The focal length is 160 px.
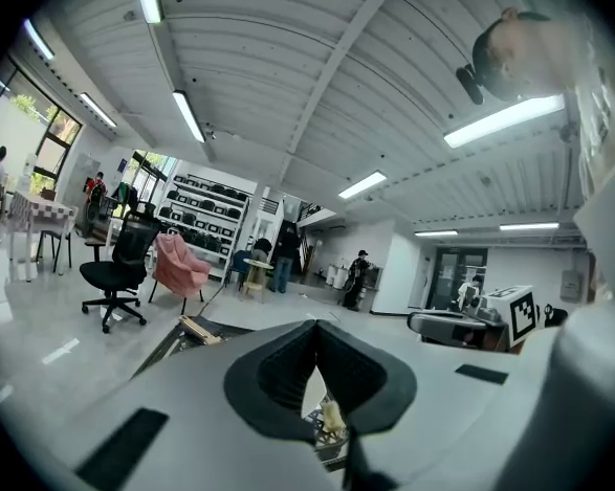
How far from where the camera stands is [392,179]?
8.624 ft

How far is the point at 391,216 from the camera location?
4189 millimetres

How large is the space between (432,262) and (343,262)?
324.7 centimetres

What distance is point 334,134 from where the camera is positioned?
202.3 centimetres

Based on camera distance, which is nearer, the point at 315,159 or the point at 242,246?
the point at 315,159

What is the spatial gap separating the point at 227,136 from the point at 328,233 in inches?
206.83

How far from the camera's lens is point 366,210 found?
4.384 metres

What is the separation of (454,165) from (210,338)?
3.021m

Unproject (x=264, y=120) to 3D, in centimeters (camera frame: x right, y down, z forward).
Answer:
(-68.2, -192.6, 204.2)

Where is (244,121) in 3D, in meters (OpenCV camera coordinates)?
(-1.049, -2.021, 2.119)

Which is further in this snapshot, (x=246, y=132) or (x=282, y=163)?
(x=282, y=163)

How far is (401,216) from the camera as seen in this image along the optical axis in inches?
149.71

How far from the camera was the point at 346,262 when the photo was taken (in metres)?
5.498

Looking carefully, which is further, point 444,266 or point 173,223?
point 444,266

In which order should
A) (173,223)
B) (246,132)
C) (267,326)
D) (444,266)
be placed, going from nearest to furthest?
1. (267,326)
2. (246,132)
3. (173,223)
4. (444,266)

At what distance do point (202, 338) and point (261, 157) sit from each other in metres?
3.561

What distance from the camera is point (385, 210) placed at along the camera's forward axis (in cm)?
397.6

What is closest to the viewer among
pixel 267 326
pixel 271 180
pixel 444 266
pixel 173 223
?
pixel 267 326

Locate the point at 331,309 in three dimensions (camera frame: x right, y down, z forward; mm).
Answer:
(579, 1565, 3677)

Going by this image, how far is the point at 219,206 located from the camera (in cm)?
329.2

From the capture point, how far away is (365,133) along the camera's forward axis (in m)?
1.820

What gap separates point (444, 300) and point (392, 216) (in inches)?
108.51

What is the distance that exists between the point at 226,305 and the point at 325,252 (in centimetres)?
491.3
